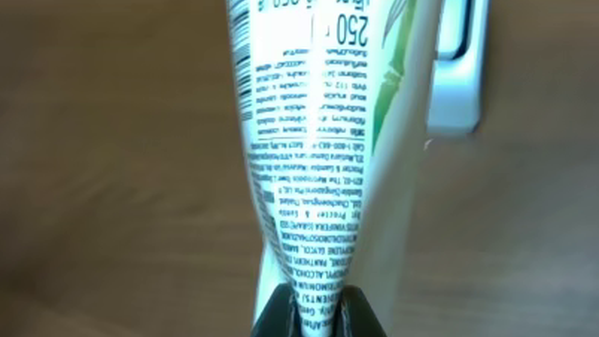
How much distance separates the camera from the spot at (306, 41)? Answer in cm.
8.6
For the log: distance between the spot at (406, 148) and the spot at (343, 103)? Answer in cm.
2.0
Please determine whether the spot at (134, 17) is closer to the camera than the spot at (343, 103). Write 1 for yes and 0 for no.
0
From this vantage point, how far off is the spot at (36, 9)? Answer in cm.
66.1
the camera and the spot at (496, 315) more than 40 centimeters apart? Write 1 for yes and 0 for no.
0
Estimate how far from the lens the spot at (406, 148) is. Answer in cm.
9.9
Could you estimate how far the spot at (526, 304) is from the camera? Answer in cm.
31.3
